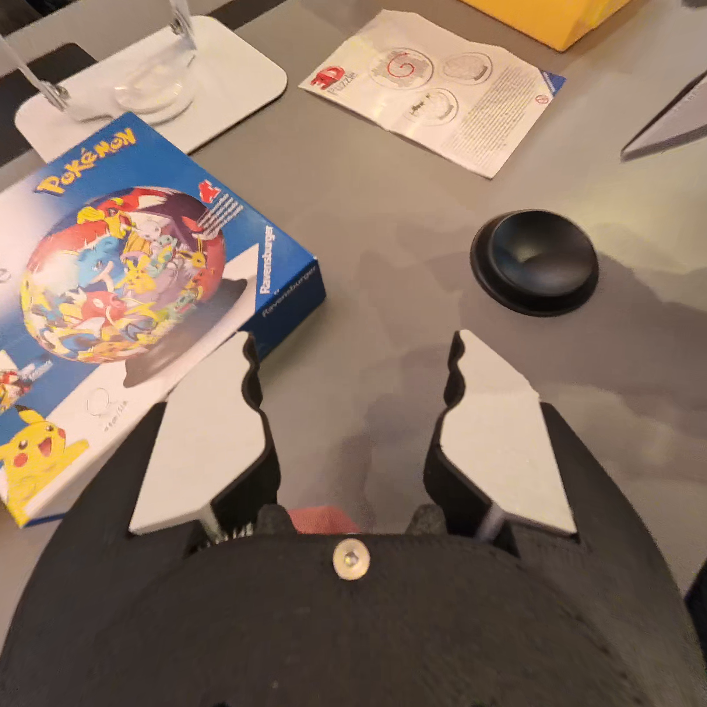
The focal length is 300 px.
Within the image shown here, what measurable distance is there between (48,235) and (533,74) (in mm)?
424

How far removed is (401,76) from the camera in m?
0.290

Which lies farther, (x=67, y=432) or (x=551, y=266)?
(x=551, y=266)

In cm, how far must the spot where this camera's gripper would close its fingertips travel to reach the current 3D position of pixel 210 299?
8.7

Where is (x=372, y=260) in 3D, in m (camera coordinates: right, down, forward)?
(0.014, -0.072, 0.228)

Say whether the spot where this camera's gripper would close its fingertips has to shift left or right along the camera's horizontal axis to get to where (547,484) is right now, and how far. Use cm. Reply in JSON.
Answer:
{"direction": "right", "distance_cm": 4.2}

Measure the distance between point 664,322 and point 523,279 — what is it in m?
0.103

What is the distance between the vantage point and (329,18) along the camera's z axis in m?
0.321

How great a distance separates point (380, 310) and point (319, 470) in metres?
0.116

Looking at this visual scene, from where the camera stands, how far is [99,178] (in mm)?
196

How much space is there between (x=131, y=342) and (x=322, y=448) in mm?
123

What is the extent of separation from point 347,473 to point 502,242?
19.3cm

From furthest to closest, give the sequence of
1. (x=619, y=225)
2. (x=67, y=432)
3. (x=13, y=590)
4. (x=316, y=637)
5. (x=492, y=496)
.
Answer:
1. (x=619, y=225)
2. (x=13, y=590)
3. (x=67, y=432)
4. (x=492, y=496)
5. (x=316, y=637)

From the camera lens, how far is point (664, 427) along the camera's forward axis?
7.28 inches

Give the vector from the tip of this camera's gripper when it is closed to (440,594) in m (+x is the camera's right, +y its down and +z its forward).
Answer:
(0.013, 0.047, -0.098)

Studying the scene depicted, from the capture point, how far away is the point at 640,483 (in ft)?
0.576

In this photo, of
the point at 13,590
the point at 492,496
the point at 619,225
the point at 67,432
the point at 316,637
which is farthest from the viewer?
the point at 619,225

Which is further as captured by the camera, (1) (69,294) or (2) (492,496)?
(1) (69,294)

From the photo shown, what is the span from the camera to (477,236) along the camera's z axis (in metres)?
0.228

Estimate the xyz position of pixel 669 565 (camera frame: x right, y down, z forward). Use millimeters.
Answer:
(174, 116, 163)

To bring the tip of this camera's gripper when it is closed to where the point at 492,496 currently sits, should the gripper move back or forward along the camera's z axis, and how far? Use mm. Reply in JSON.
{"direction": "back", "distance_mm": 81}

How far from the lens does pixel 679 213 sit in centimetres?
23.3

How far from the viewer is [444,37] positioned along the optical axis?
1.005ft

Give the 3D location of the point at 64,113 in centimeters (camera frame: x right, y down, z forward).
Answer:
(-26.7, -22.2, 27.5)

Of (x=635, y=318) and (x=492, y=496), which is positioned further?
(x=635, y=318)

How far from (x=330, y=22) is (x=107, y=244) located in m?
0.346

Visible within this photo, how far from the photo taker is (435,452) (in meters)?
0.072
